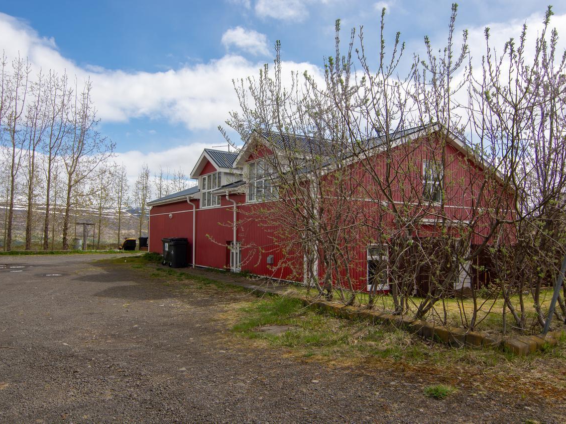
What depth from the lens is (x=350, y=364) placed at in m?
4.43

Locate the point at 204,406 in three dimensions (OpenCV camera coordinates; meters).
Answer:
(-0.63, 1.55, 3.36)

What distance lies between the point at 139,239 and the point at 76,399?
94.6ft

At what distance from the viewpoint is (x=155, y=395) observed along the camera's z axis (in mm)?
3596

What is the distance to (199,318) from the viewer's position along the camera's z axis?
7305 mm

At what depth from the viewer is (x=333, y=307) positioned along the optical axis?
661cm

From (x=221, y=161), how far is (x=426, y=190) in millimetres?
12192

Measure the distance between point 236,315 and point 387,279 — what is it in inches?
116

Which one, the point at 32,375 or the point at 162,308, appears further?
the point at 162,308

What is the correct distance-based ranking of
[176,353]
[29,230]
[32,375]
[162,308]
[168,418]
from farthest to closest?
[29,230], [162,308], [176,353], [32,375], [168,418]

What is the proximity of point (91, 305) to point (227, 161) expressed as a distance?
926 centimetres

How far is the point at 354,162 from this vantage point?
6565mm

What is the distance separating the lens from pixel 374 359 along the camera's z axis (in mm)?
4564

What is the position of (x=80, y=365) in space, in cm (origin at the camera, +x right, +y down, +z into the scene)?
(-215, 163, 449)

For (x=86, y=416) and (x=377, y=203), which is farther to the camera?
(x=377, y=203)

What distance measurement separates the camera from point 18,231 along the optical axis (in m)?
27.9

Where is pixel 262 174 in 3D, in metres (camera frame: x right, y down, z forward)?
(-0.42, -0.75, 8.49)

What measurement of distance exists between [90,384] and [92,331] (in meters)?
2.54

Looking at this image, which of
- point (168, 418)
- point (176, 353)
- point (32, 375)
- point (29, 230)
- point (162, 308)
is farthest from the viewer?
point (29, 230)

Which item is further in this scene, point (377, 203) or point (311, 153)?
point (311, 153)

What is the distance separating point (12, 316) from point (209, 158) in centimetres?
1066

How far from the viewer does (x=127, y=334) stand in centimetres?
609

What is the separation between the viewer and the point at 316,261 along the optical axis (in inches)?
375
